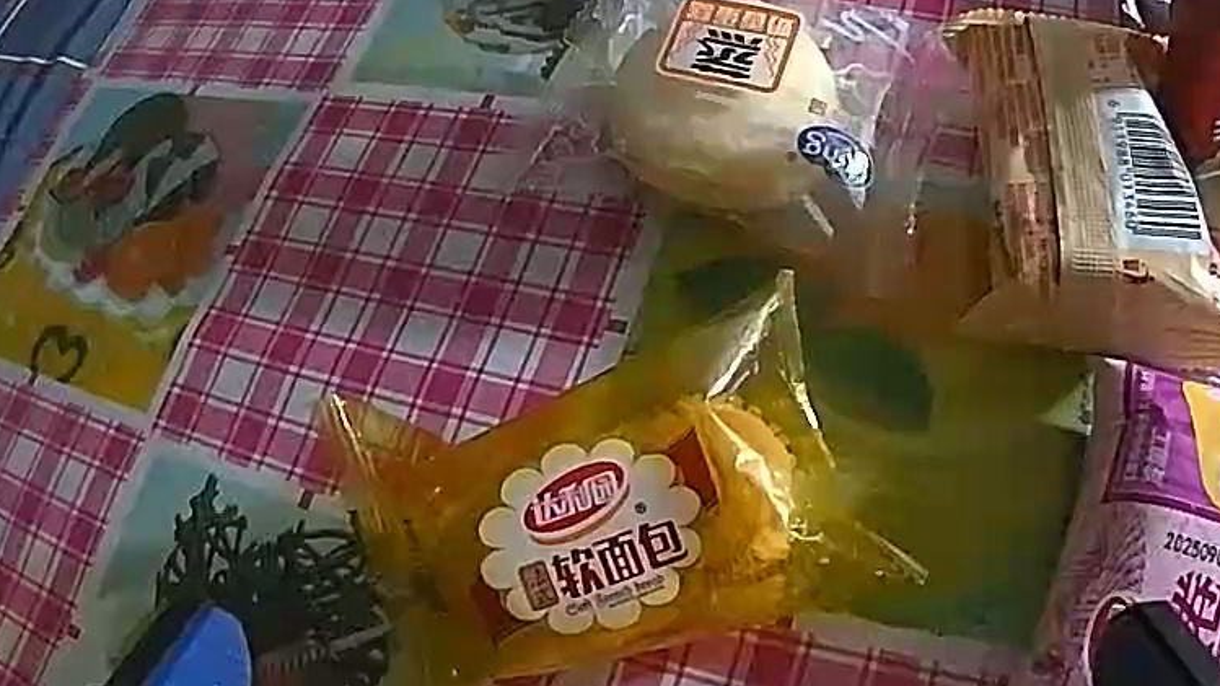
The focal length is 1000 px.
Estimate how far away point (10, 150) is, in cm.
33.8
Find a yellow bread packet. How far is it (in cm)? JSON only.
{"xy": [665, 501], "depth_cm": 18.4}
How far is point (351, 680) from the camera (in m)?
0.216
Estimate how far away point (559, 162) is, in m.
0.279
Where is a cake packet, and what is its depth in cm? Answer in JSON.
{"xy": [1199, 471], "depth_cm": 17.1}
